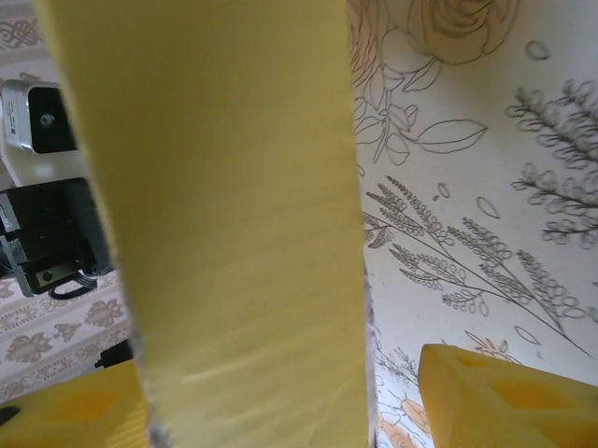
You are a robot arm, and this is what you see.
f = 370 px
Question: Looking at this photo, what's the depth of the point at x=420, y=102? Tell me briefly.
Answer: Looks like 0.096 metres.

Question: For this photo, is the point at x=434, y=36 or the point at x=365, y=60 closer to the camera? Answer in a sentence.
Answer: I'd say the point at x=434, y=36.

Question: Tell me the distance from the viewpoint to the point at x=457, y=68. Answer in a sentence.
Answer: It's 0.084 metres away.

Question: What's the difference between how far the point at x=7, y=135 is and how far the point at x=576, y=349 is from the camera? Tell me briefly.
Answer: 0.146 metres more distance.

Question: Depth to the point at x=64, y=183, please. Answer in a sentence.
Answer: I'd say 0.233 metres.

